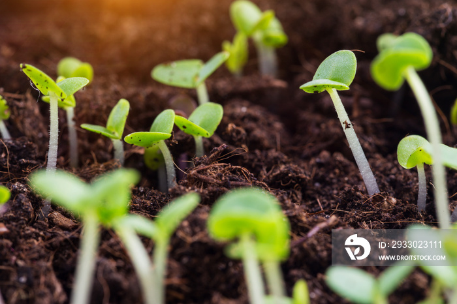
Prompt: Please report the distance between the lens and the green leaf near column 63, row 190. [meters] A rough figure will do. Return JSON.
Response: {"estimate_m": 0.12}

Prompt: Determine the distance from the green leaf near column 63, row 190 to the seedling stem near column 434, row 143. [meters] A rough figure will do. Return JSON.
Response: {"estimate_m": 0.08}

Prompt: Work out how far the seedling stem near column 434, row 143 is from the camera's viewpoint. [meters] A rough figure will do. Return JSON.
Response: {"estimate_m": 0.13}

